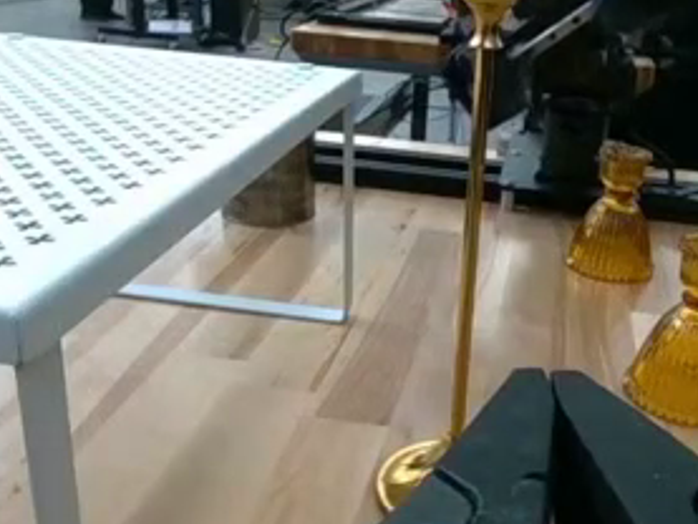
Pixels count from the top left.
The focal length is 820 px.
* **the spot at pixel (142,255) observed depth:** 24.0 centimetres
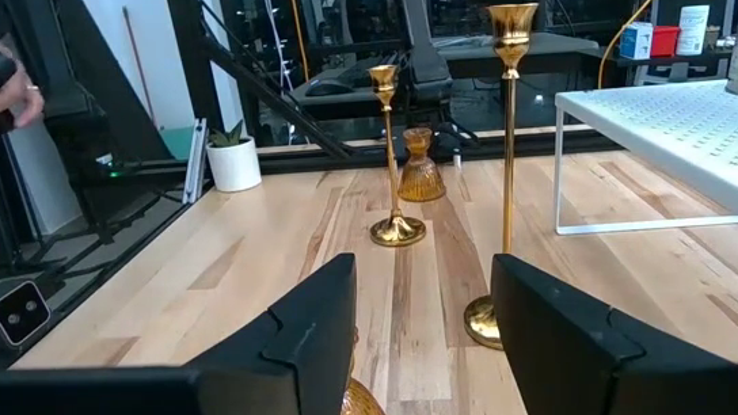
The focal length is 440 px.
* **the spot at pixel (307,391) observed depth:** 6.5 centimetres
